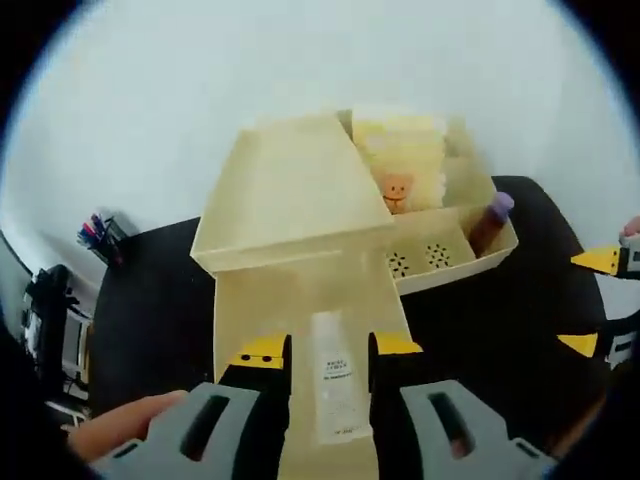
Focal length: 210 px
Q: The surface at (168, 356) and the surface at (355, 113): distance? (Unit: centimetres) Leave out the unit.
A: 39.5
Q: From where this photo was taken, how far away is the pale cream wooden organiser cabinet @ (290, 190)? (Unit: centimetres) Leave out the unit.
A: 15.8
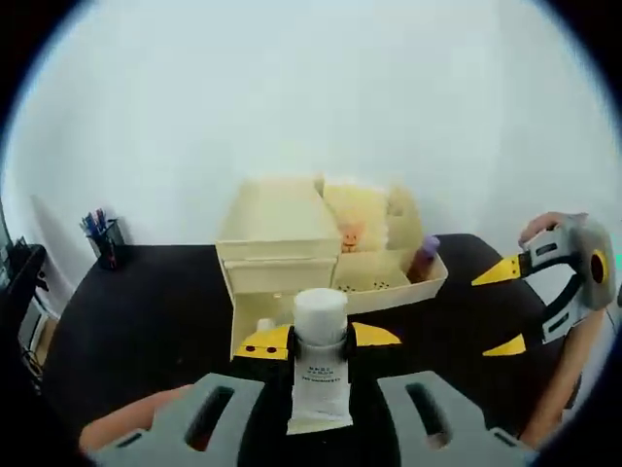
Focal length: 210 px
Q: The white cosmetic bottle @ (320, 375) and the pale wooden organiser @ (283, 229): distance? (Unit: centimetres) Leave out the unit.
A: 16.3
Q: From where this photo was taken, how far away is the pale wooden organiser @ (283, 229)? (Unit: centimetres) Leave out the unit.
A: 22.7
